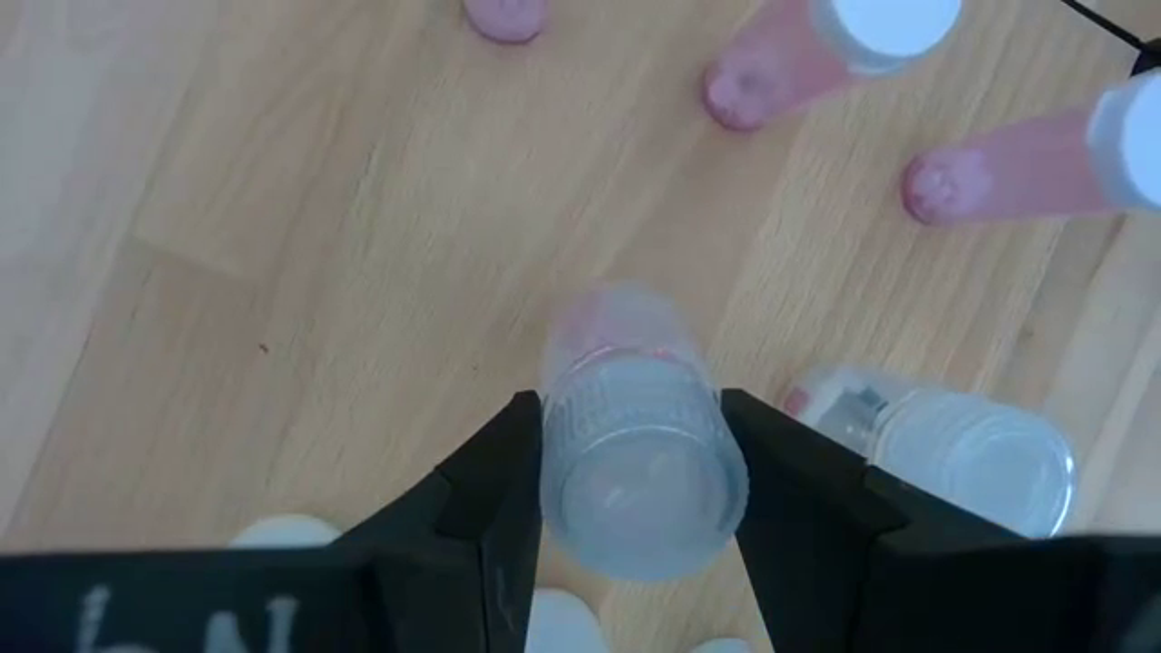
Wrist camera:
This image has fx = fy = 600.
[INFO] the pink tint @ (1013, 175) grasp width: 2.2 cm
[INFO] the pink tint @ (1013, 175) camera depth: 13.9 cm
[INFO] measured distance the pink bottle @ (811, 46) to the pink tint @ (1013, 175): 6.6 cm
